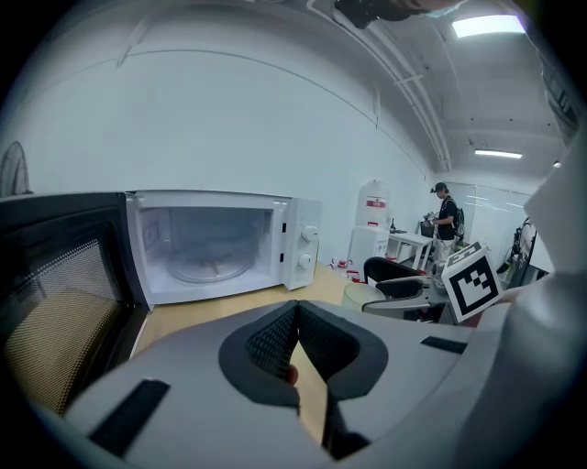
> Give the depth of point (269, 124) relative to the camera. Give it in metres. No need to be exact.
about 0.78 m
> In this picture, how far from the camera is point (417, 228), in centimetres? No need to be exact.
about 289 cm
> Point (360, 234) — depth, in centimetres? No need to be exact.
about 134 cm
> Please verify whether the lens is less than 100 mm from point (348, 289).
no
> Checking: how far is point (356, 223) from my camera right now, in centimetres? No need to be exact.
about 142 cm
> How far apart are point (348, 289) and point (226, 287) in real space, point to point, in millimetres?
about 260 mm
